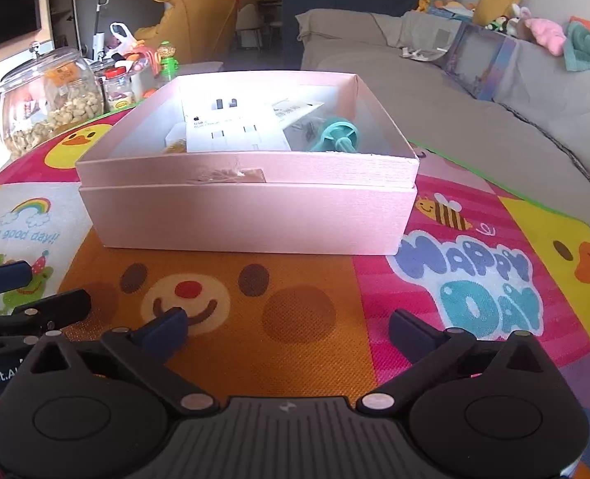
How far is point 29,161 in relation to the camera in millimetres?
287

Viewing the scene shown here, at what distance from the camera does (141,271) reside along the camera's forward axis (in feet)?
0.571

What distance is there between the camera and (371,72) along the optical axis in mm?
908

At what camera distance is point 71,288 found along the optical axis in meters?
0.160

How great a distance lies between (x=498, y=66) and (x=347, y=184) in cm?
106.2

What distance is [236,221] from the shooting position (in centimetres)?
17.0

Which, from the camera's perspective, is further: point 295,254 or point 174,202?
point 295,254

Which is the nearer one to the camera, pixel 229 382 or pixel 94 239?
pixel 229 382

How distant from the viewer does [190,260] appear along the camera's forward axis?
0.182 m

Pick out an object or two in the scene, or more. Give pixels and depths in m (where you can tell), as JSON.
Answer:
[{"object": "mat", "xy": [296, 311], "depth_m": 0.159}, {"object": "pink box", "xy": [249, 212], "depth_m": 0.166}, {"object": "glass jar", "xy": [51, 101]}, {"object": "white carton", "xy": [238, 132], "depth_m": 0.200}]

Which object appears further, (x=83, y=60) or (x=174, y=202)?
(x=83, y=60)

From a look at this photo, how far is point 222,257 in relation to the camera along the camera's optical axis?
0.185m

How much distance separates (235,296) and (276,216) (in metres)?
0.049

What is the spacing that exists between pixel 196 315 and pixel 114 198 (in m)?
0.085

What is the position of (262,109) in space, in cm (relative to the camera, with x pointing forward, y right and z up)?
(21.9, -2.4, 9.9)

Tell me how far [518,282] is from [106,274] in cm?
29.4

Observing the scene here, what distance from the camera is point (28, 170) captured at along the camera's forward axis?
26.8 centimetres

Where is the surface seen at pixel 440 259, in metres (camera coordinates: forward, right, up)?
(0.189, 0.097, -0.013)
